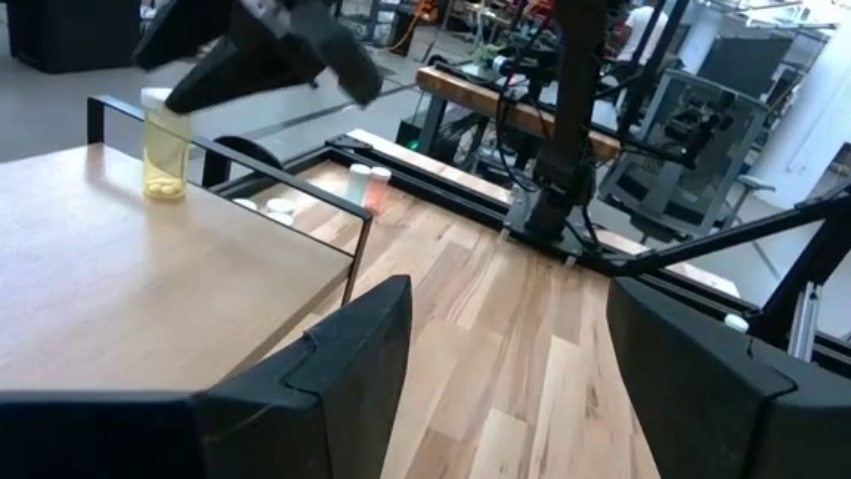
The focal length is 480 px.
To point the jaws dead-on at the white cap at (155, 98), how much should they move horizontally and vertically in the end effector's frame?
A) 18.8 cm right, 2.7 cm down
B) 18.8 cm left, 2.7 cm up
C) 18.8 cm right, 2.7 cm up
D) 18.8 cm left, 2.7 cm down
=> B) 18.8 cm left, 2.7 cm up
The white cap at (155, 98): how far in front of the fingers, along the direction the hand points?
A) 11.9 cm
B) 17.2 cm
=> B) 17.2 cm
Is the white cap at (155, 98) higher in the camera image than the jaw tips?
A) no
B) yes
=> B) yes
